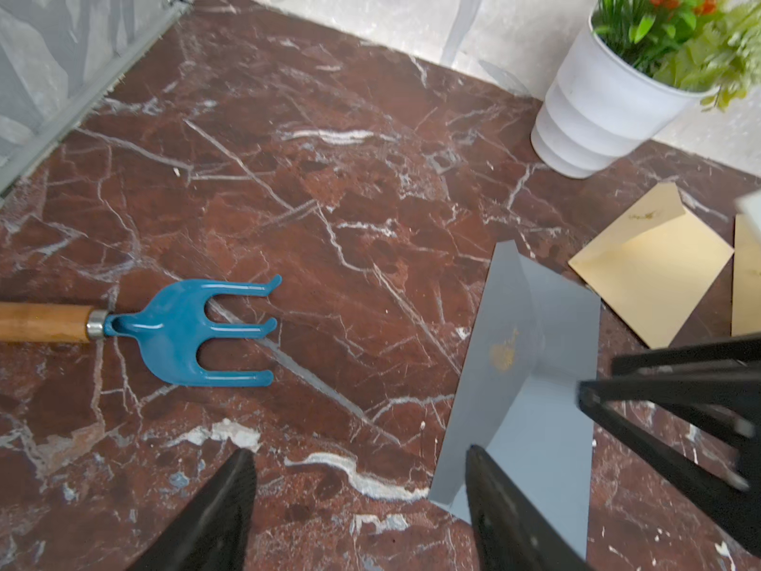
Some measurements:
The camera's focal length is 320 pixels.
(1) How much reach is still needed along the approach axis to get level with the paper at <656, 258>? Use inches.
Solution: 10.3 inches
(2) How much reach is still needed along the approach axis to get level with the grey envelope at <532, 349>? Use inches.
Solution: 6.2 inches
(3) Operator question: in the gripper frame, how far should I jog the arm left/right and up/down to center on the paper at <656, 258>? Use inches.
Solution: 12.7 inches right, then 1.9 inches down
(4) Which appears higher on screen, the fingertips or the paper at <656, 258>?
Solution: The paper at <656, 258>
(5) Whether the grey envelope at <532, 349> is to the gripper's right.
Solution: Yep
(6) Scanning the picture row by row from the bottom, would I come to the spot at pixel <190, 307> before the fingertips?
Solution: Nope
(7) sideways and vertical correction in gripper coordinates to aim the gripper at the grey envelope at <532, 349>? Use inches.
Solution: 5.7 inches right, then 3.2 inches down
